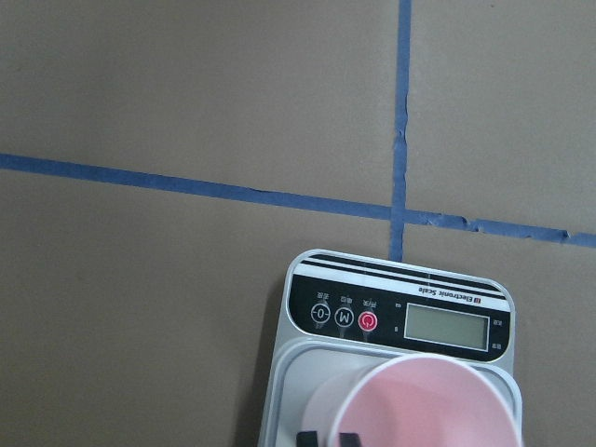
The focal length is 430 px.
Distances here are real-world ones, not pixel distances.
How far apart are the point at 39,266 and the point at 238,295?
0.400 feet

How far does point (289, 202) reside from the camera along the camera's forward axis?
0.955 feet

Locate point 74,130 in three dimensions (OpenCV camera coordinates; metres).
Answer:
(-0.146, -0.062, 0.283)

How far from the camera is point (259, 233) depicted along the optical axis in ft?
0.936

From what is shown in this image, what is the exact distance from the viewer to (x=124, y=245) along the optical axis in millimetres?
272

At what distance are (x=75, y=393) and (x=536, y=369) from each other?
294 millimetres

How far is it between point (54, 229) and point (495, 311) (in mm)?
281

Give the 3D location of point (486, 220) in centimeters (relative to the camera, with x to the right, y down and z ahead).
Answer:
(13.4, -0.4, 30.9)

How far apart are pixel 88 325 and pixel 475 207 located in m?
0.267

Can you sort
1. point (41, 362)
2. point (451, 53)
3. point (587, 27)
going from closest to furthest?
point (41, 362), point (451, 53), point (587, 27)

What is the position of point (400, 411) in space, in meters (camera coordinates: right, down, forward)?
(0.055, 0.099, 0.231)

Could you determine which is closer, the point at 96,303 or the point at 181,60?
the point at 96,303

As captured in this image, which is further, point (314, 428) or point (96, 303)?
point (96, 303)

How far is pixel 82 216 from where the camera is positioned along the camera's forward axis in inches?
10.73

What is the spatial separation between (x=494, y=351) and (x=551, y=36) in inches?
10.23

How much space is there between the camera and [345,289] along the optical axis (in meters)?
0.263

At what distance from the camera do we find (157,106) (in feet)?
0.963

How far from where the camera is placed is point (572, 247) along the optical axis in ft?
1.032

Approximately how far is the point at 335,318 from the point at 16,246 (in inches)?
7.84

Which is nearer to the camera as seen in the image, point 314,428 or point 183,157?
point 314,428

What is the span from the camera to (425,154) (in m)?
0.313

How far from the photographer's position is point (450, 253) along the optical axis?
0.986 ft

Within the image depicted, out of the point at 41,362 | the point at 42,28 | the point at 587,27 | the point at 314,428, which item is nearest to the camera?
the point at 314,428
